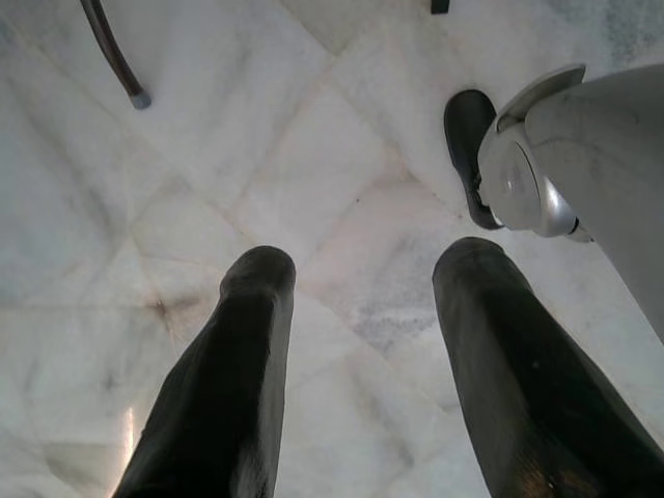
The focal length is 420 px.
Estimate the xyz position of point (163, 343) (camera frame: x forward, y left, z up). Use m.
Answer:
(0.721, 0.297, -0.161)

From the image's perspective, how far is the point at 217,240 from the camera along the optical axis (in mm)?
638

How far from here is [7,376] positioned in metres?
0.81

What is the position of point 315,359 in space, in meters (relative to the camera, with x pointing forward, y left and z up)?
(0.691, 0.029, -0.179)

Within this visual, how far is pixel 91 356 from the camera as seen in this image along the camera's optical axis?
75.3cm

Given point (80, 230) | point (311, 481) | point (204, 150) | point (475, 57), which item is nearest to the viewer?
point (475, 57)

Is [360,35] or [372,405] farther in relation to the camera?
[372,405]

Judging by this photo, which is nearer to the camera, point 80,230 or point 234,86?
point 234,86

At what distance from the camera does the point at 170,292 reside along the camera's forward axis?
2.237 ft

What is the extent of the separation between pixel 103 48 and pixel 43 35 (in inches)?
5.89

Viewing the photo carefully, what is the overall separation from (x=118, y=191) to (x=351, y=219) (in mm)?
357

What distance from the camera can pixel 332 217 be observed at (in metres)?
0.61

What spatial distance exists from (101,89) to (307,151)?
304 millimetres

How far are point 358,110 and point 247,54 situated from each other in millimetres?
164

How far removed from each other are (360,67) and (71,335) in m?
0.68

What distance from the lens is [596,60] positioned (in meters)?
0.50

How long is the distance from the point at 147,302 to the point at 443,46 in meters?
0.59

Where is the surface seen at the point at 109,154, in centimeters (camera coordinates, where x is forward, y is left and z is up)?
(60.6, 33.1, 14.5)

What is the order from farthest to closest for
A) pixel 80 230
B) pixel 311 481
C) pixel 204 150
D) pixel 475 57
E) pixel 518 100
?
pixel 311 481 → pixel 80 230 → pixel 204 150 → pixel 475 57 → pixel 518 100

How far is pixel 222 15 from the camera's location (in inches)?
20.86

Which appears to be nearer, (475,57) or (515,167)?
(515,167)

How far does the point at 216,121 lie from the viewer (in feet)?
1.89

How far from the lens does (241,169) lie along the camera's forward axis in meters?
0.59
